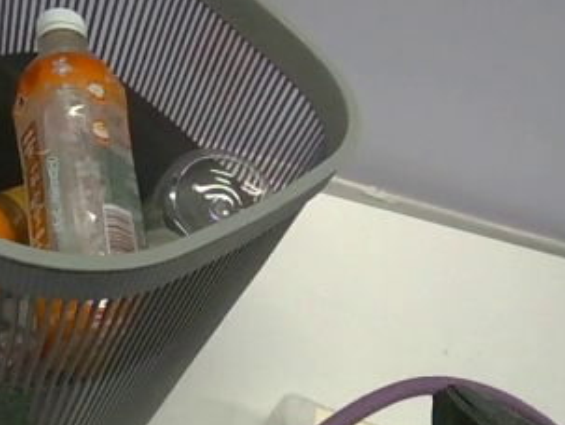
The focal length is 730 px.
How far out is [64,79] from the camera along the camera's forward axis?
411mm

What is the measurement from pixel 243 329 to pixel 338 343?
9.6 cm

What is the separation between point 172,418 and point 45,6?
12.14 inches

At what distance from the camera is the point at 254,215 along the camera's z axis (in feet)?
0.981

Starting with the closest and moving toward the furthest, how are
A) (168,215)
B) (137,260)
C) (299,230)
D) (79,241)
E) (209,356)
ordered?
1. (137,260)
2. (79,241)
3. (168,215)
4. (209,356)
5. (299,230)

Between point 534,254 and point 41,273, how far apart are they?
2.537 feet

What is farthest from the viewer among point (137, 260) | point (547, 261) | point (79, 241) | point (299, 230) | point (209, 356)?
point (547, 261)

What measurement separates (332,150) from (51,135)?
15.0cm

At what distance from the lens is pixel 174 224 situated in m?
0.395

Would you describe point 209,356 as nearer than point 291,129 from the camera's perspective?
No

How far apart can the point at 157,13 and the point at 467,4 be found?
378 millimetres

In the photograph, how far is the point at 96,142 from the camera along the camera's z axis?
39.5 cm

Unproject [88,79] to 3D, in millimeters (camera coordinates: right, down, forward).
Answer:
(-108, -73, 414)

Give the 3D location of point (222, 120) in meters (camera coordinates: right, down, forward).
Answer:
(-0.037, -0.056, 0.464)

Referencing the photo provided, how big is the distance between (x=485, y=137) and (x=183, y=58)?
18.87 inches

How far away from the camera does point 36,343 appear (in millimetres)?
295

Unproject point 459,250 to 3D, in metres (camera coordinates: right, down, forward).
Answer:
(0.206, 0.046, 0.858)

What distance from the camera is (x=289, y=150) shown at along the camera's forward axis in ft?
1.403

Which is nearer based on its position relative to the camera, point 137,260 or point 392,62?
point 137,260

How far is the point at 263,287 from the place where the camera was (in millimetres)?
694

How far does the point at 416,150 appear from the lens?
0.858 meters

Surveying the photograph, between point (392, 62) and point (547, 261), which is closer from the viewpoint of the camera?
point (392, 62)

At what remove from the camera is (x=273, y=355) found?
0.641 m
